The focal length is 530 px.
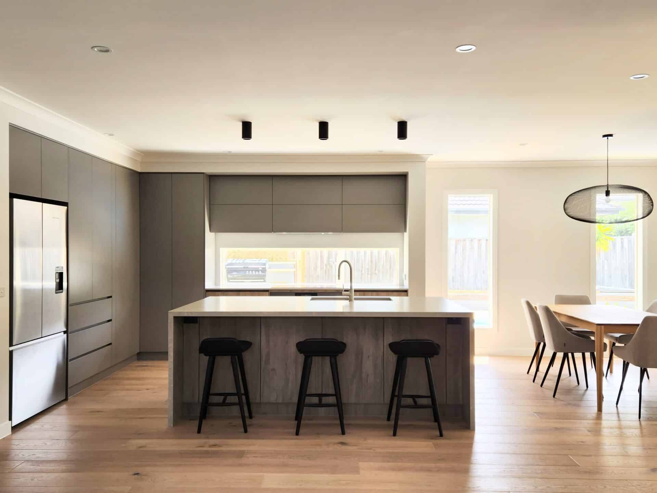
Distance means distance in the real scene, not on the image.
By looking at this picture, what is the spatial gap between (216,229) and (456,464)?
177 inches

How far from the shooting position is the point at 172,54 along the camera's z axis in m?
3.09

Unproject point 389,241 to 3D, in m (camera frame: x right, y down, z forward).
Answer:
(0.82, -0.07, 7.13)

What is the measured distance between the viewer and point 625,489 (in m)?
2.96

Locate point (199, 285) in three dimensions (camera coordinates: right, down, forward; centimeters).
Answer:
(-161, 48, 657)

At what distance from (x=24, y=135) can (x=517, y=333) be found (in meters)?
6.10

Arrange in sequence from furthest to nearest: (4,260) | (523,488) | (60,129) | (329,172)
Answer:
(329,172)
(60,129)
(4,260)
(523,488)

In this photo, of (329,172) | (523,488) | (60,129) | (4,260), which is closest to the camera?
(523,488)

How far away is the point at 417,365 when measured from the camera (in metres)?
4.21

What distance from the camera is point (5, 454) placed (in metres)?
3.47

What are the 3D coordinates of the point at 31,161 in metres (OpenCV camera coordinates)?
(-2.39, -0.68, 4.24)

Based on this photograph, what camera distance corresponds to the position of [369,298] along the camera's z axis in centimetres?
512

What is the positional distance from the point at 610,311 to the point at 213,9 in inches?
192

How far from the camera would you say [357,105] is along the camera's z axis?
4.25m

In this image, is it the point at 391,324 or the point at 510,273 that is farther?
the point at 510,273

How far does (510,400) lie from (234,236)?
4104 mm

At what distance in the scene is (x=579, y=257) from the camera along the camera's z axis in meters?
7.05

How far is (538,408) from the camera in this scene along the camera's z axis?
4.52 metres

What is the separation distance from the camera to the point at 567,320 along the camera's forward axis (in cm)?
531

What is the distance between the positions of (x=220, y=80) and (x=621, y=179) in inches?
228

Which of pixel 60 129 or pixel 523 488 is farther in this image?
pixel 60 129

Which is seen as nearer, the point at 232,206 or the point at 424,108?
the point at 424,108

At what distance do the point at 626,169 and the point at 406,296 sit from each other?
12.7 ft
